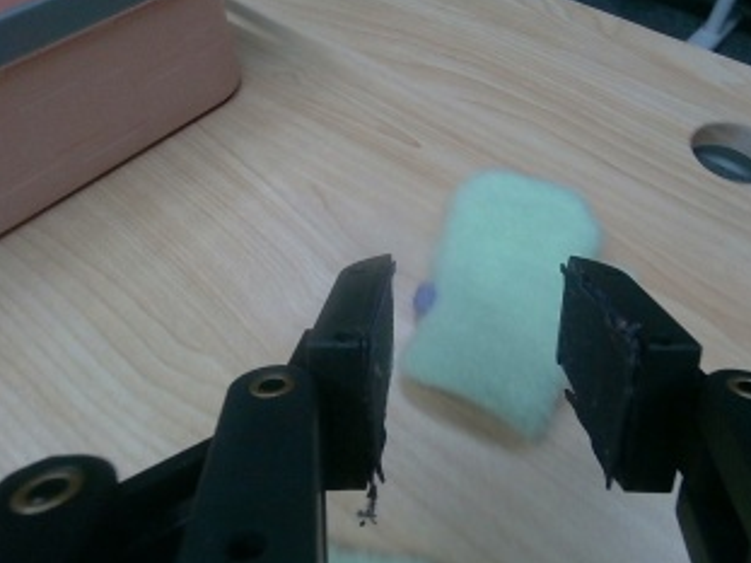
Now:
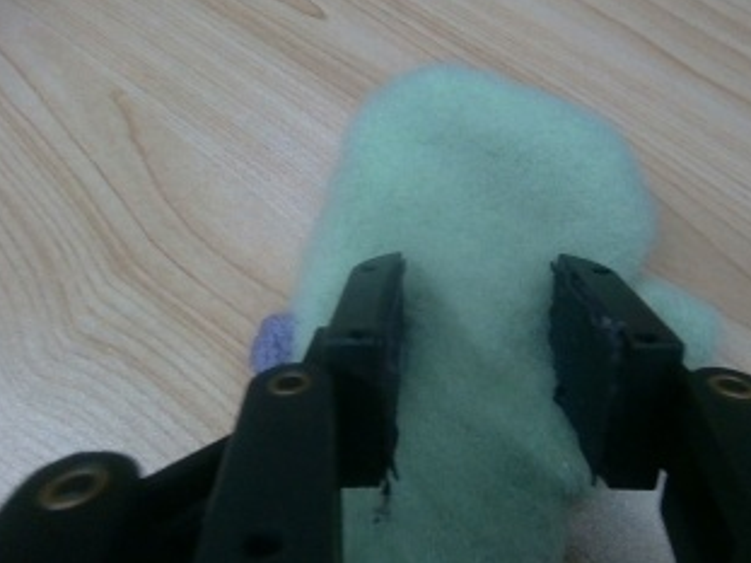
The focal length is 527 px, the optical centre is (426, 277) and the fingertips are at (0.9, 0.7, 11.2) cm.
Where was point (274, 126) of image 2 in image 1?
[402, 202]
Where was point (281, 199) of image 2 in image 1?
[410, 236]
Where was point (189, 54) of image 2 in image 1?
[349, 165]
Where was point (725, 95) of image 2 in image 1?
[638, 182]
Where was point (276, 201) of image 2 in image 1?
[407, 237]
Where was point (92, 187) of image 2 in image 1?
[309, 230]
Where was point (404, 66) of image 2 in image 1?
[467, 170]
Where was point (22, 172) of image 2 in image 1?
[272, 225]
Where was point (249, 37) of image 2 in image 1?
[381, 157]
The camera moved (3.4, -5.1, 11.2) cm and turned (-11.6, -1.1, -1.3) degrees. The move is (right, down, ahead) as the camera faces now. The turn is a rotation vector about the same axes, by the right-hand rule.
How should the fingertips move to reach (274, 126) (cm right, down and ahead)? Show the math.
In image 1: (402, 202)
Lens distortion: small
Without the rotation = (402, 202) rotated by (11.6, 1.1, 1.3) degrees = (414, 88)
Parallax in x = 414 - 274 = 140 px
Pixels from centre = 414 - 426 = -12 px
Depth = (focal length * move right - pixels from centre * move ahead) / parallax = (527 * 3.4 - (-12) * 11.2) / 140 = (1791.8 - (-134.4)) / 140 = 1926.2 / 140 = 13.8 cm
Right of the camera = (x - centre x) * depth / focal length = (274 - 426) * 13.8 / 527 = -4.0 cm
Down from the camera = (y - centre y) * depth / focal length = (126 - 277) * 13.8 / 527 = -4.0 cm
From the fingertips = (right, down, depth) - fingertips = (-4.0, -4.0, 13.8) - (0.9, 0.7, 11.2) = (-4.9, -4.7, 2.6) cm
Between the fingers? no
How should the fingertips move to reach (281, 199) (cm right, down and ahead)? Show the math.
In image 1: (410, 236)
Lens distortion: small
Without the rotation = (410, 236) rotated by (11.6, 1.1, 1.3) degrees = (422, 125)
Parallax in x = 422 - 281 = 141 px
Pixels from centre = 422 - 426 = -4 px
Depth = (focal length * move right - pixels from centre * move ahead) / parallax = (527 * 3.4 - (-4) * 11.2) / 141 = (1791.8 - (-44.8)) / 141 = 1836.6 / 141 = 13.0 cm
Right of the camera = (x - centre x) * depth / focal length = (281 - 426) * 13.0 / 527 = -3.6 cm
Down from the camera = (y - centre y) * depth / focal length = (199 - 277) * 13.0 / 527 = -1.9 cm
From the fingertips = (right, down, depth) - fingertips = (-3.6, -1.9, 13.0) - (0.9, 0.7, 11.2) = (-4.5, -2.6, 1.8) cm
Between the fingers? no
